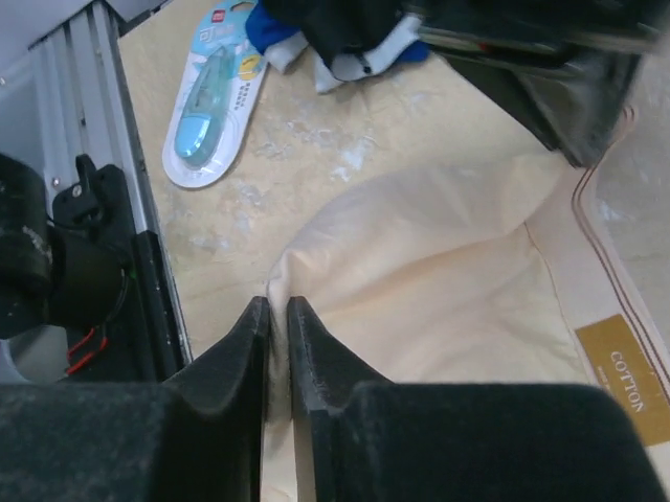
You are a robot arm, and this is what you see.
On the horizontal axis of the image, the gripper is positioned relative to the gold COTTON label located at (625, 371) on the left.
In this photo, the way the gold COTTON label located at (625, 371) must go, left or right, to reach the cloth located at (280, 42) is left.
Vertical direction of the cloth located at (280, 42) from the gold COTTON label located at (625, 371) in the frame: up
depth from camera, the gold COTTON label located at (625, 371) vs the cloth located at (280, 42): closer
